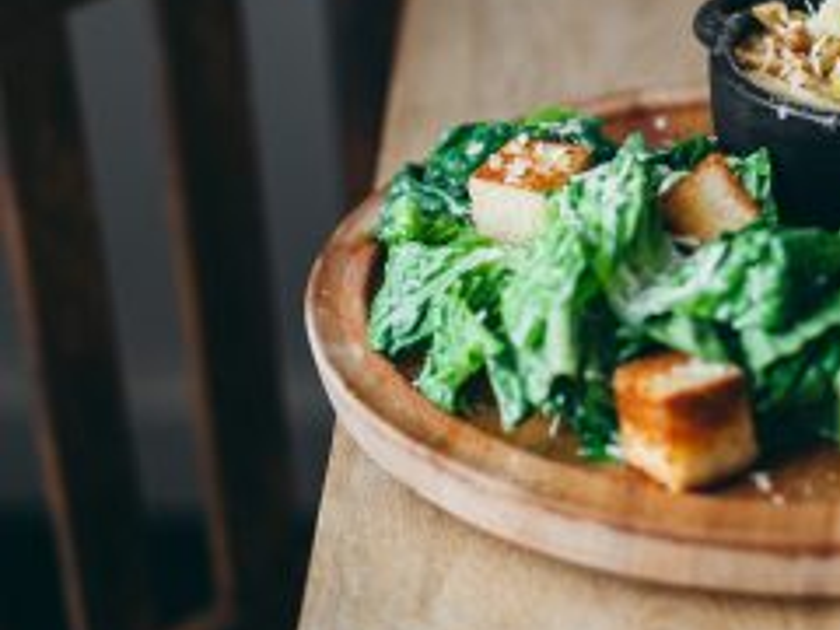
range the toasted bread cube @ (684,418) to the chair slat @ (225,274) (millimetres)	513
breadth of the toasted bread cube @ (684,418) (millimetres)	35
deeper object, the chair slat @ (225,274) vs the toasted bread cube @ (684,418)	chair slat
